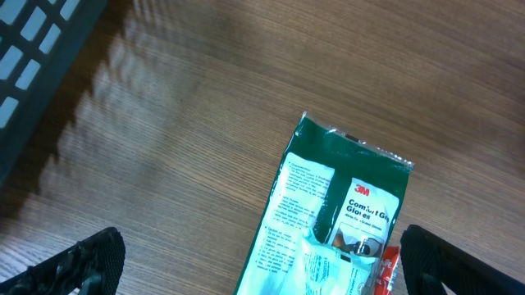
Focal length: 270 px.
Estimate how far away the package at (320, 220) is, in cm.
27.4
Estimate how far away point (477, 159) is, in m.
0.305
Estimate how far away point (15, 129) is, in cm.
24.7
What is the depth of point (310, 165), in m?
0.272
